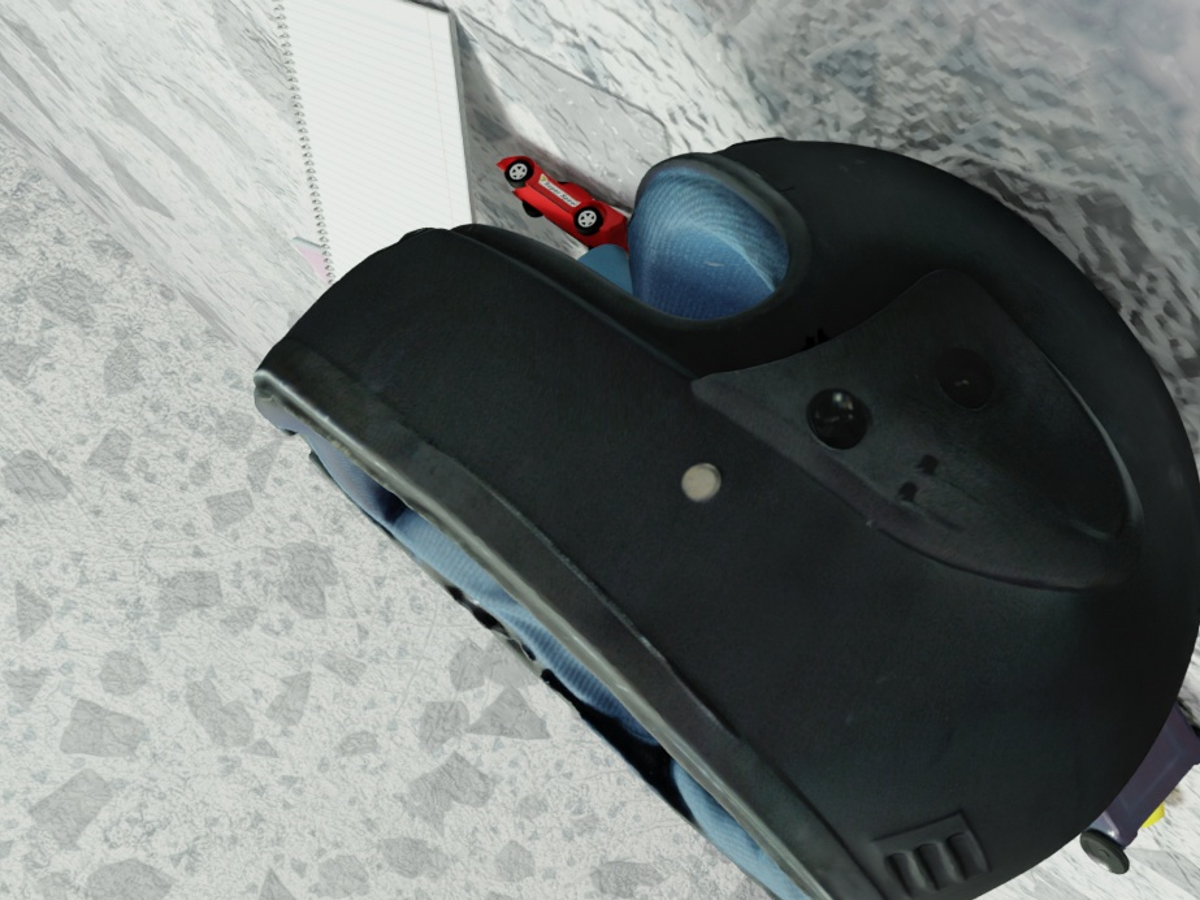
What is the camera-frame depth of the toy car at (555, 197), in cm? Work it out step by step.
Edges: (497, 165), (626, 238)
Actual size across the view ≈ 8.4 cm
Size in pixels = √((626 - 497)² + (238 - 165)²) = 148 px
Focal length ≈ 1190 px
Depth = focal length × actual size / size in pixels = 1190 × 8.4 / 148 = 67.5 cm
